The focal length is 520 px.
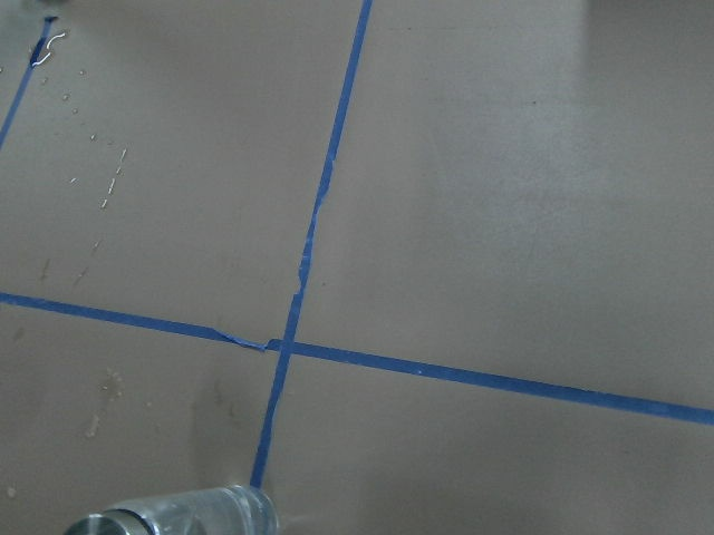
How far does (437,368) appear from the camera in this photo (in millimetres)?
399

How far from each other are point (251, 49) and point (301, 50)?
57 millimetres

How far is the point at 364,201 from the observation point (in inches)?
18.02

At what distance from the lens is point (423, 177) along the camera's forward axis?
0.45 meters

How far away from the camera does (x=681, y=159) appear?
405 millimetres

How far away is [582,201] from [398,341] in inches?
7.30

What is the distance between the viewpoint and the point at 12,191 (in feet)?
1.83

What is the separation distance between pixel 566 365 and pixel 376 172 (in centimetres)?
22.5

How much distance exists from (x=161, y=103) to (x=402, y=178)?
0.922 ft

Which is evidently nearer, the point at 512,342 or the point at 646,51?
the point at 512,342

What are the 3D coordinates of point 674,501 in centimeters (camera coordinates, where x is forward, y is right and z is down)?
(33.9, 20.9, 15.6)

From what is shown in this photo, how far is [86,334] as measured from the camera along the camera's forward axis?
481 mm

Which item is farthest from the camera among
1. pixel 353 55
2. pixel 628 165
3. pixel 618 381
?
pixel 353 55

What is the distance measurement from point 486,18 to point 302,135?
205mm

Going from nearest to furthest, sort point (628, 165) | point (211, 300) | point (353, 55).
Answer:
point (628, 165)
point (211, 300)
point (353, 55)

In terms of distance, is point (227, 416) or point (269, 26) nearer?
point (227, 416)

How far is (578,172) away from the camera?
42.1 centimetres

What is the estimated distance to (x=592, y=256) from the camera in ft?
1.31

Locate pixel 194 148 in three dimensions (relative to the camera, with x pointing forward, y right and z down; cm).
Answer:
(51.8, -16.4, -11.8)

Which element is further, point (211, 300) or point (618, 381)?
point (211, 300)

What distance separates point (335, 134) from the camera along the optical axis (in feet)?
1.59

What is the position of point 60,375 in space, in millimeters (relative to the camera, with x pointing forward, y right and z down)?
(474, -274, 101)

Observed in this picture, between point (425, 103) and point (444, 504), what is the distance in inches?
13.28
